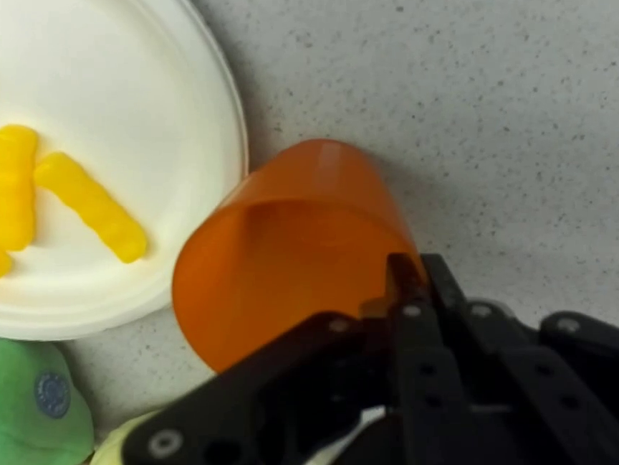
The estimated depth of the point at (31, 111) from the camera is 8 in.
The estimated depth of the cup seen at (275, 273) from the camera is 8 in.
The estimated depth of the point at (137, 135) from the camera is 8 in.
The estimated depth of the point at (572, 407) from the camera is 3 in.
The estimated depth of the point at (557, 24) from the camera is 8 in.
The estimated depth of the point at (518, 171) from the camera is 9 in.
